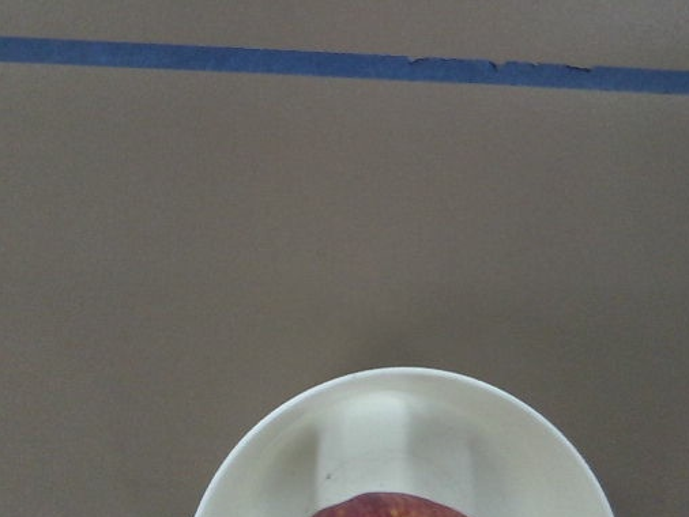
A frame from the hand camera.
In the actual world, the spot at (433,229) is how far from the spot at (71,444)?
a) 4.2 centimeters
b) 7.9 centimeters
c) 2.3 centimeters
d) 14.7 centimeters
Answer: d
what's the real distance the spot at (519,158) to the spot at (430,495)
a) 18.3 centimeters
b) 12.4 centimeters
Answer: b
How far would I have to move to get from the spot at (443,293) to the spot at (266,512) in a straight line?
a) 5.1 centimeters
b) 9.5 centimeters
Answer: b
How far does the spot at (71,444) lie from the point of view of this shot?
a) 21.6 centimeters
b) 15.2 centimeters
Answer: a
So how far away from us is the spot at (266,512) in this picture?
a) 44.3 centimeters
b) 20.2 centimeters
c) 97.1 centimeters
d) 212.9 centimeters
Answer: b
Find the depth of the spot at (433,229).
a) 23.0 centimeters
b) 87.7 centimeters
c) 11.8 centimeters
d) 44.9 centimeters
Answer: a
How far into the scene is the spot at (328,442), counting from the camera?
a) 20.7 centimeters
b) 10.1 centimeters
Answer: a
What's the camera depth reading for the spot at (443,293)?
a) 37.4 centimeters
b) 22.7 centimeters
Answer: b
